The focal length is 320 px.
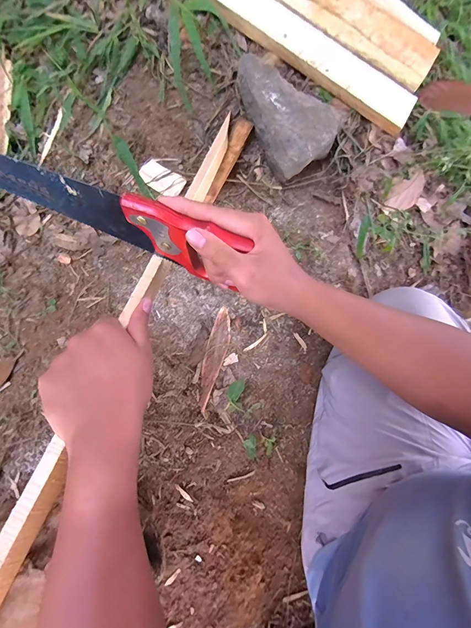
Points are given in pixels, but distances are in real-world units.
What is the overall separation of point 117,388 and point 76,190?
7.82 inches

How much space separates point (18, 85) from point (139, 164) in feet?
0.89

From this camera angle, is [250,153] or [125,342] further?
[250,153]

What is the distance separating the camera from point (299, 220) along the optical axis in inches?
20.60

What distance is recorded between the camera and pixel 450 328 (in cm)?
34.6

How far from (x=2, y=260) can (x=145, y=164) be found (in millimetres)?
289

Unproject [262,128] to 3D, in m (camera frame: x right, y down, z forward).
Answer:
(0.041, -0.279, 0.482)

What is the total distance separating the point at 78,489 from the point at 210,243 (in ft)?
0.79

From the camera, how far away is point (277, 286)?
314mm

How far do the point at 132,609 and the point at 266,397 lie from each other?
312 mm

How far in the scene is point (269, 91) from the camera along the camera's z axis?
458 millimetres

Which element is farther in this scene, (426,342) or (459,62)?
(459,62)

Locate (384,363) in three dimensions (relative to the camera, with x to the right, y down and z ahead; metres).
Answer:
(0.160, 0.053, 0.343)

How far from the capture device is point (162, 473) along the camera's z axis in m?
0.45

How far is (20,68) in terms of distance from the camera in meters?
0.55

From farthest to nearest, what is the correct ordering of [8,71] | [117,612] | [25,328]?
[8,71], [25,328], [117,612]

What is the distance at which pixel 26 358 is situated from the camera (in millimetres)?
476

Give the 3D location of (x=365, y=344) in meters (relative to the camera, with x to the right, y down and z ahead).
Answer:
(0.139, 0.032, 0.341)

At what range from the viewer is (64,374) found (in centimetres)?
29.4

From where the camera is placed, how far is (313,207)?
20.68 inches

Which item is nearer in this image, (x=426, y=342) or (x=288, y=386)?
(x=426, y=342)

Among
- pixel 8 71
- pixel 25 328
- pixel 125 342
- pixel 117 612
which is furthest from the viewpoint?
pixel 8 71

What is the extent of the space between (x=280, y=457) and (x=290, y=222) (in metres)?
0.39
